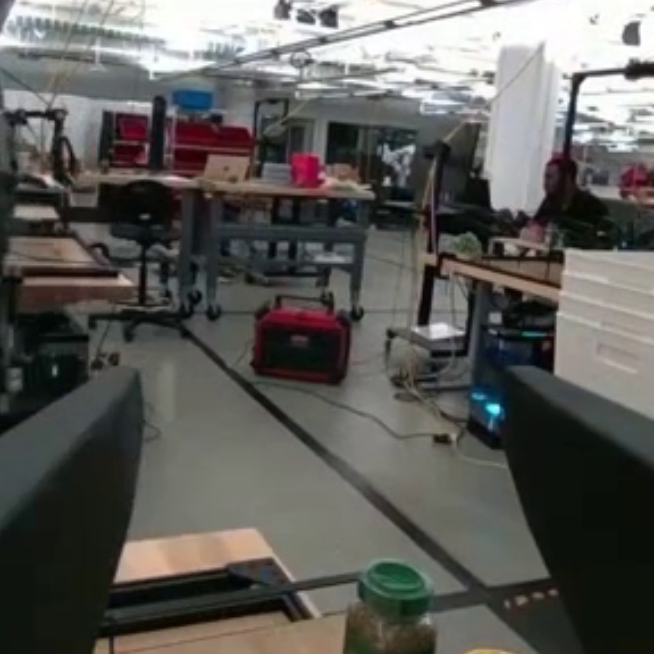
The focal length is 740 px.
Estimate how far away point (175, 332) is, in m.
5.159
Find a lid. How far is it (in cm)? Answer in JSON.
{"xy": [393, 582], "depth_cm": 44.8}
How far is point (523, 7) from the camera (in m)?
5.432
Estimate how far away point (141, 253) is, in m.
5.168
